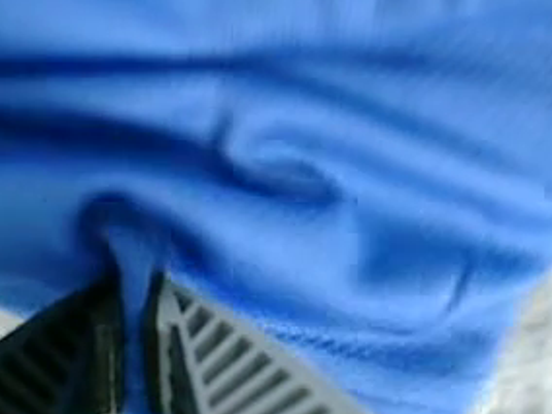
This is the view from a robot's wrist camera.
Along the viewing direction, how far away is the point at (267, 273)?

13.2 cm.

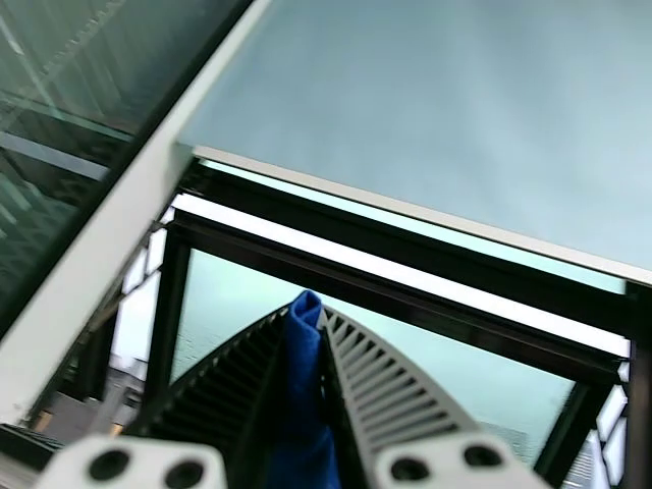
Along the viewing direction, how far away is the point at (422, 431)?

8.2 cm.

